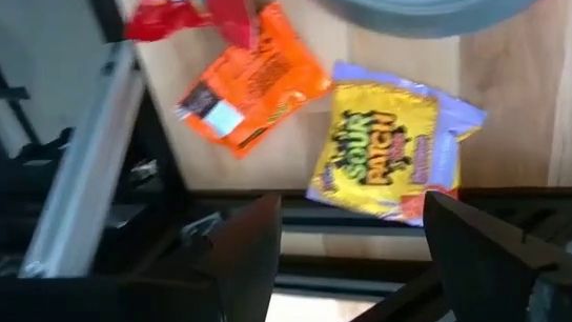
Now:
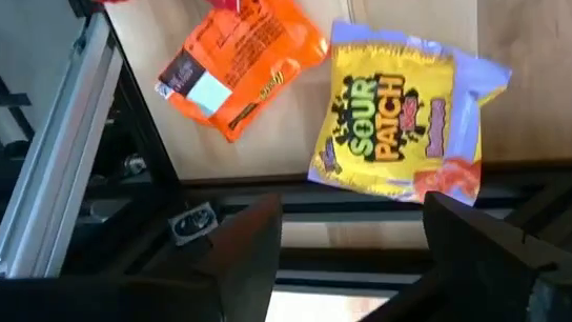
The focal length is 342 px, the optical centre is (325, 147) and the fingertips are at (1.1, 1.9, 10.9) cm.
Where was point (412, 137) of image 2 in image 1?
[400, 166]
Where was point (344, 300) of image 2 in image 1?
[336, 305]
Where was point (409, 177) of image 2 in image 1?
[396, 199]
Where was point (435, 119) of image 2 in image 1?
[420, 152]
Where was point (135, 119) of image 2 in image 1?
[152, 134]
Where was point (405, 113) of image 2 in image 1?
[394, 145]
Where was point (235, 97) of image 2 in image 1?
[246, 121]
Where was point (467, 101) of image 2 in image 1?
[447, 138]
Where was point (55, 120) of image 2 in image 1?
[86, 136]
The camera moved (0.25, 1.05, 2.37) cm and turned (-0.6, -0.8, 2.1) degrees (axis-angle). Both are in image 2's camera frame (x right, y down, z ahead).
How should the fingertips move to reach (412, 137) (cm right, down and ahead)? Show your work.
In image 1: (400, 166)
Lens distortion: small
Without the rotation = (400, 166) rotated by (0.6, 0.8, -2.1) degrees = (406, 160)
Disparity in y = 160 − 137 = 23 px
Pixels from centre = 160 − 147 = 13 px
Depth = (focal length × move down − pixels from centre × move ahead) / disparity = (342 × 1.05 − 13 × 2.37) / 23 = (359.1 − 30.81) / 23 = 328.29 / 23 = 14.3 cm
Right of the camera = (x − centre x) × depth / focal length = (412 − 325) × 14.3 / 342 = 3.6 cm
Down from the camera = (y − centre y) × depth / focal length = (137 − 147) × 14.3 / 342 = -0.4 cm
From the fingertips = (right, down, depth) − fingertips = (3.6, -0.4, 14.3) − (1.1, 1.9, 10.9) = (2.5, -2.3, 3.4) cm
Between the fingers? no
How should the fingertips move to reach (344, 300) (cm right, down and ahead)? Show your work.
In image 1: (336, 305)
Lens distortion: small
Without the rotation = (336, 305) rotated by (0.6, 0.8, -2.1) degrees = (346, 300)
Disparity in x = 346 − 344 = 2 px, too small to triangulate
Depth ≈ 21.4 cm
Right of the camera = (x − centre x) × depth / focal length = (344 − 325) × 21.4 / 342 = 1.2 cm
Down from the camera = (y − centre y) × depth / focal length = (300 − 147) × 21.4 / 342 = 9.6 cm
From the fingertips = (right, down, depth) − fingertips = (1.2, 9.6, 21.4) − (1.1, 1.9, 10.9) = (0.1, 7.7, 10.5) cm
Between the fingers? no
